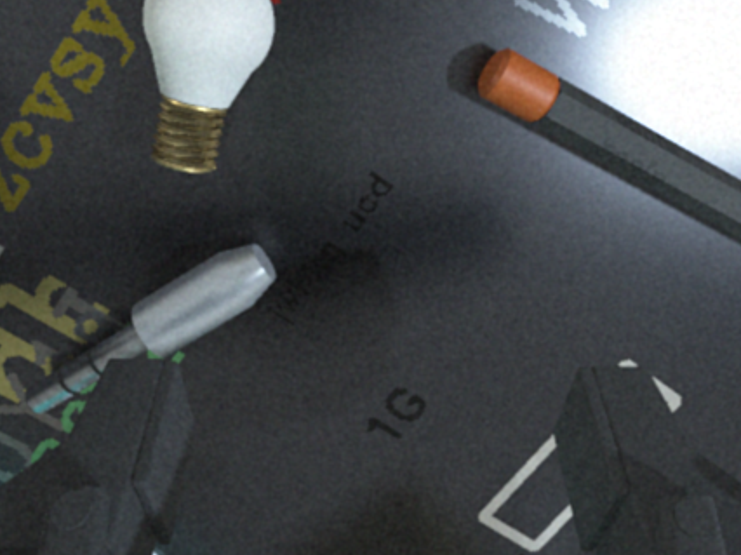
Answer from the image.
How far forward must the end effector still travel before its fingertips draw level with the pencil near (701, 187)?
4.3 centimeters

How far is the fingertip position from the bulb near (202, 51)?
6.1 centimeters

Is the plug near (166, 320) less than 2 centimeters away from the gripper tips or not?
No

